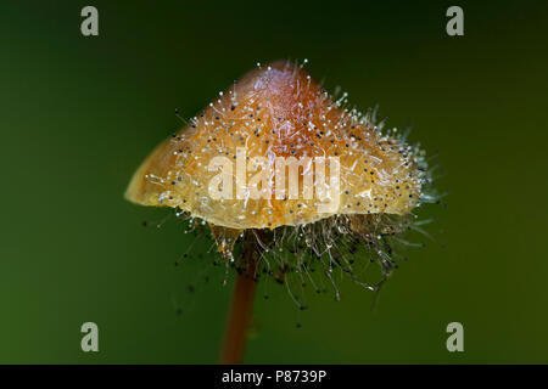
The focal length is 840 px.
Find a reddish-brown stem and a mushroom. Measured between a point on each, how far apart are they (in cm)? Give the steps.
Reddish-brown stem: at (241, 306), depth ≈ 4.5 cm
Mushroom: at (267, 184), depth ≈ 3.8 cm
Gap across the image ≈ 0.7 cm
Depth gap = 4.5 - 3.8 = 0.7 cm
Distance = √(gap across the image² + depth gap²) = √(0.7² + 0.7²) = 1.0 cm
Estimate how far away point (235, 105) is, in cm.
4.0
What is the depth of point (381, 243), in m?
0.04
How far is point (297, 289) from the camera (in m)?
0.04
